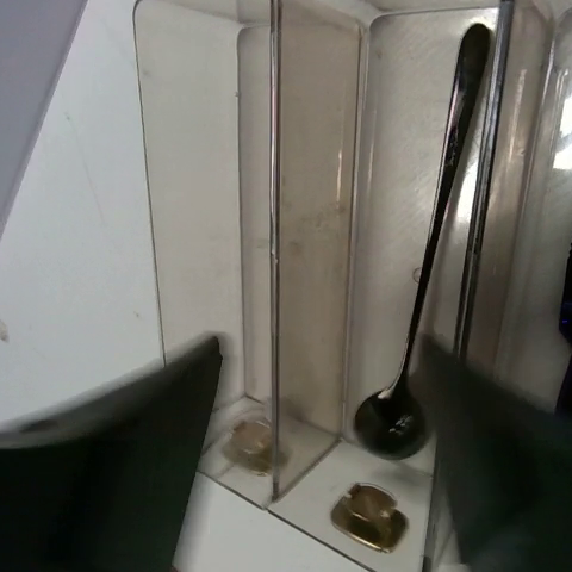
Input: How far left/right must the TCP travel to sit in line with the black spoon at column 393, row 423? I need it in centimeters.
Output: right: 3.2
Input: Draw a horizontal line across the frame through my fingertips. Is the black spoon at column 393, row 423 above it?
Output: no
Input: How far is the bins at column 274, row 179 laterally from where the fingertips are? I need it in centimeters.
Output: left: 2.0
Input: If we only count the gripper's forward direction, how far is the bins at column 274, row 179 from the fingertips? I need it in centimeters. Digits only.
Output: 6.4
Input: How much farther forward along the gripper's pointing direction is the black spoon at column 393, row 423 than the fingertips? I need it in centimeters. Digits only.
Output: 2.0
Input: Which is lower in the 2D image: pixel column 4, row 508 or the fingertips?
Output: pixel column 4, row 508
